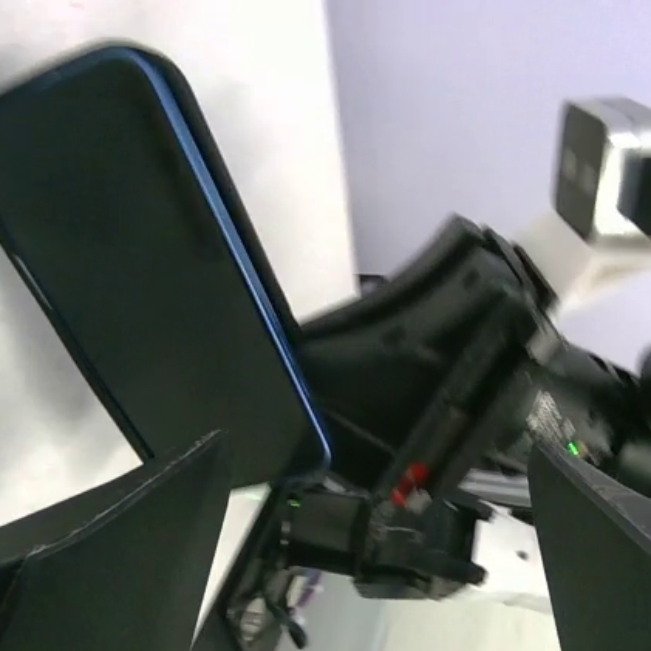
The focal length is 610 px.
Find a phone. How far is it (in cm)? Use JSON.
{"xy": [98, 178], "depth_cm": 18.0}
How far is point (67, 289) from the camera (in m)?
0.20
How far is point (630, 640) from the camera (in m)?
0.08
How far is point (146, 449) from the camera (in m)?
0.23
